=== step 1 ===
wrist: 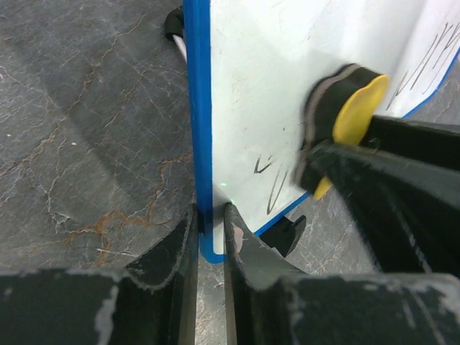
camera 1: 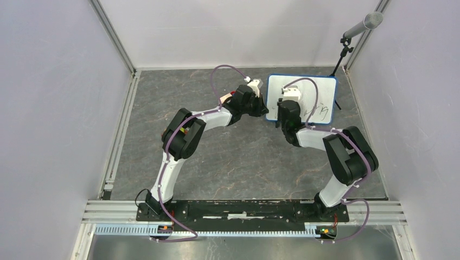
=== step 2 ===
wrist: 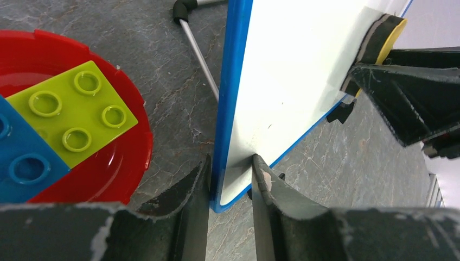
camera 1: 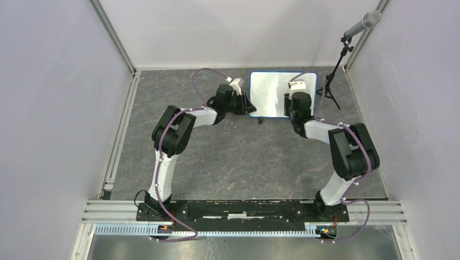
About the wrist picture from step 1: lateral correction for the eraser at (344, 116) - right
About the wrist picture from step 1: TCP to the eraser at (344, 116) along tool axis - 2.3 centimeters
